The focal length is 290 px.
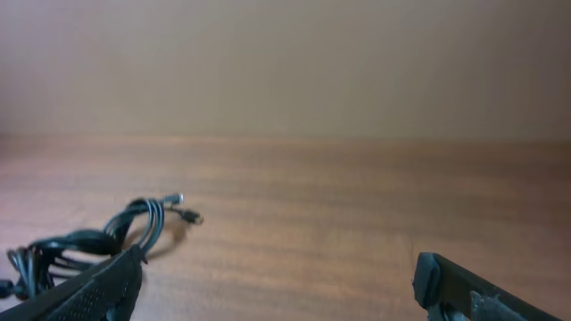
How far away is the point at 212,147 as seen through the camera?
61.5 centimetres

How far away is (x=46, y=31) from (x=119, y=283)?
794 millimetres

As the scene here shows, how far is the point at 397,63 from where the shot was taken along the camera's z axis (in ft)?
1.73

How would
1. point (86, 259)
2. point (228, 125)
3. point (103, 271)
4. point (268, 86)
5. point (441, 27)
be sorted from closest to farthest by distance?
point (103, 271), point (86, 259), point (441, 27), point (268, 86), point (228, 125)

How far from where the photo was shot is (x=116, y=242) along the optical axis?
32.3 cm

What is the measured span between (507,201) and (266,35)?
18.65 inches

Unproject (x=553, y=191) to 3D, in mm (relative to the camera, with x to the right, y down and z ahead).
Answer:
(382, 44, 404)

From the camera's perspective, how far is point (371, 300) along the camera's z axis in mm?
275

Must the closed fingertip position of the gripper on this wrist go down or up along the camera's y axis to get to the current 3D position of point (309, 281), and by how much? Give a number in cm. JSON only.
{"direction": "down", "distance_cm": 9.2}

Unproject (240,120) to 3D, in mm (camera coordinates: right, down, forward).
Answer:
(-93, -86, 642)

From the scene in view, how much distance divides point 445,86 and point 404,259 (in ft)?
1.19

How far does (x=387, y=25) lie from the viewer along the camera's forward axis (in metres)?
0.50

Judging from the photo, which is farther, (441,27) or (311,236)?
(441,27)

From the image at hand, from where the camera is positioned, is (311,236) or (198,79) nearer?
(311,236)

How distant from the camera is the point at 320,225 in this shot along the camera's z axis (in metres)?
0.38

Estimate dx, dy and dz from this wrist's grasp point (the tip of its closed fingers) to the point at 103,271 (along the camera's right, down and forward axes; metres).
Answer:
(-0.047, -0.006, -0.020)

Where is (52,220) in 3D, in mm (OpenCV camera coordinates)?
(-339, 90, 422)

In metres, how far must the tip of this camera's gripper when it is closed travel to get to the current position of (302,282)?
0.23

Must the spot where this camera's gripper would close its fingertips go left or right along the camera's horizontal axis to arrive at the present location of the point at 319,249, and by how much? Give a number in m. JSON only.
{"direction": "right", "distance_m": 0.044}

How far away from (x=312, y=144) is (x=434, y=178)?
9.37 inches

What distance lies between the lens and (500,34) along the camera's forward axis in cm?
47.4

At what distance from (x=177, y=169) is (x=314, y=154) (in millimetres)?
259

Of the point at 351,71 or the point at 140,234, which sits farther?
the point at 351,71

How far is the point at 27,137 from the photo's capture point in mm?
751

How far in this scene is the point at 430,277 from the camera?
0.294 ft

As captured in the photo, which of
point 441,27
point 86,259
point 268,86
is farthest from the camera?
point 268,86

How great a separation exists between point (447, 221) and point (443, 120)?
0.27 meters
